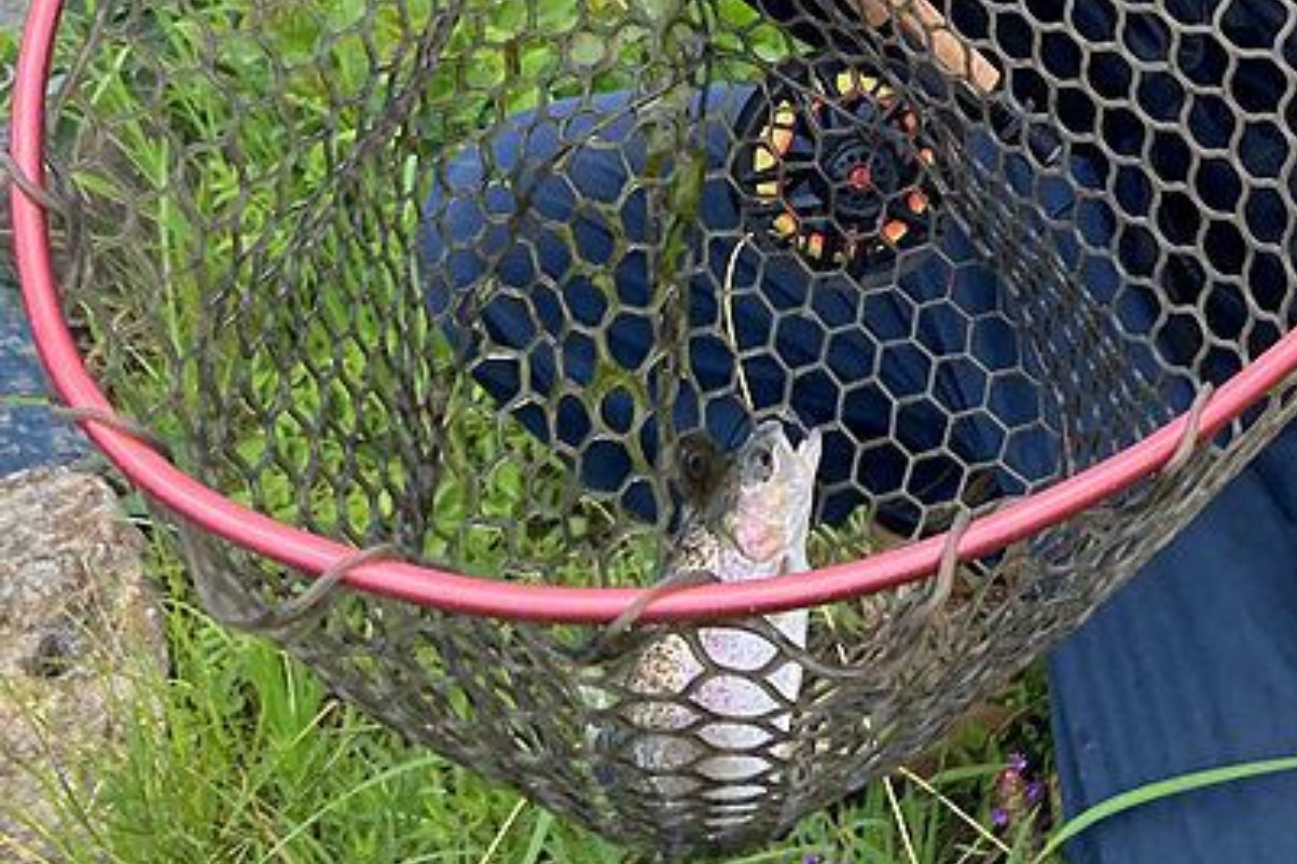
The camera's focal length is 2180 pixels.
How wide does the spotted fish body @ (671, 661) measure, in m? around 0.061 m
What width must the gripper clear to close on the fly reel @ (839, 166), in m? around 0.088 m
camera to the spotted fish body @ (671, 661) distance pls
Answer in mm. around 853 mm
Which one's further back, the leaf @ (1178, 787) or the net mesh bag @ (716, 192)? the net mesh bag
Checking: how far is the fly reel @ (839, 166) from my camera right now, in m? around 0.925 m
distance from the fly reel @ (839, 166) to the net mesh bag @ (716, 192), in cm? around 5.5 cm
